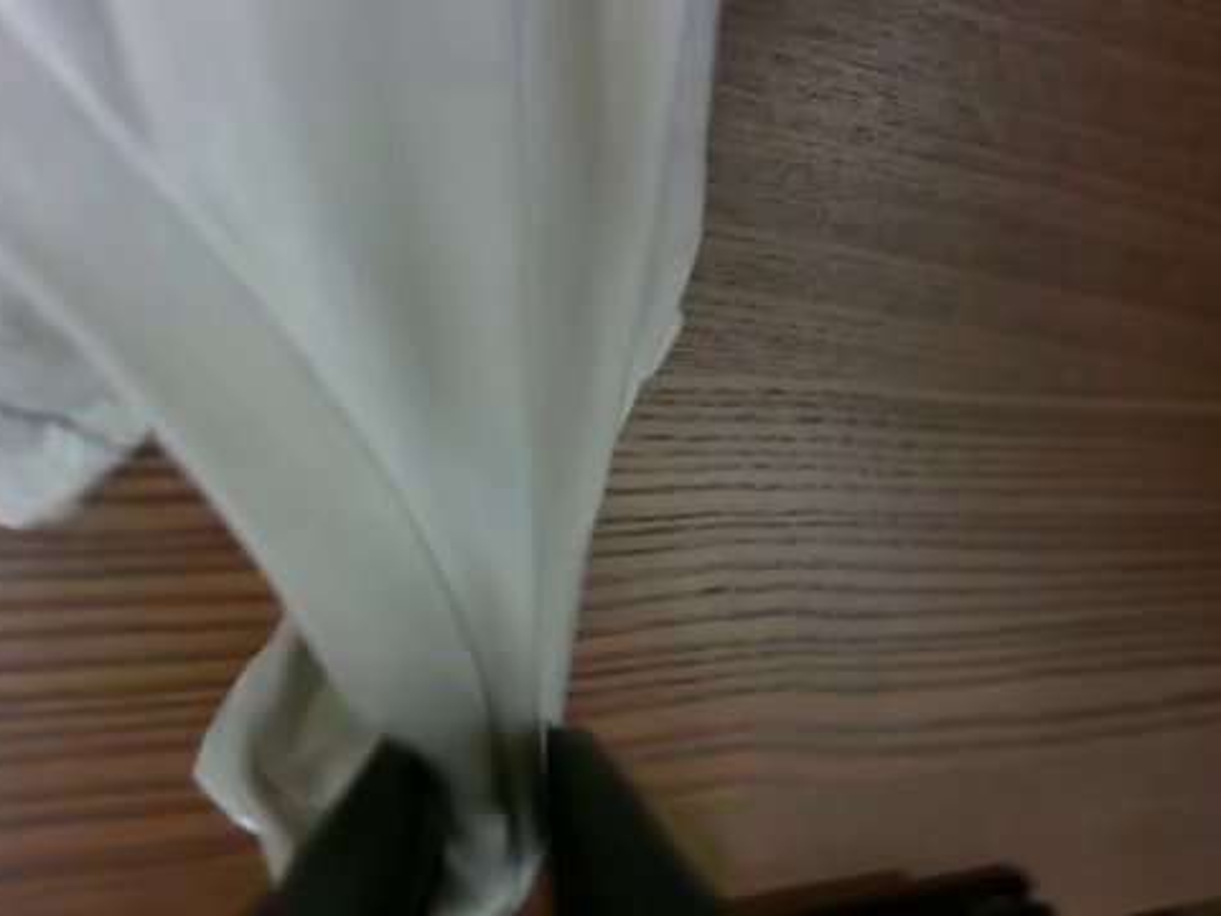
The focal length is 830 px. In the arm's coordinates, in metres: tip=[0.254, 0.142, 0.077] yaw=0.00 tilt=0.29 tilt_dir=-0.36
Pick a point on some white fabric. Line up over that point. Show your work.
White fabric: pixel (339, 204)
Where the gripper would land: (397, 442)
Gap right in the picture ~ -0.006 m
Gap up in the picture ~ 0.044 m
Picture right, in the arm's axes = (cos(yaw), sin(yaw)) = (cos(0.00), sin(0.00)) = (1.000, 0.000)
Picture up, in the arm's axes = (-sin(yaw), cos(yaw)) = (0.000, 1.000)
Move = gap right * picture right + gap up * picture up = -0.006 * (1.000, 0.000) + 0.044 * (0.000, 1.000) = (-0.006, 0.044) m
Goal = tip + move = (0.254, 0.142) + (-0.006, 0.044) = (0.248, 0.186) m
Distance to move = sqrt((-0.006)**2 + 0.044**2) = 0.044 m
Lined up before moving (within 0.02 m)? 0.044 >= 0.02, so no
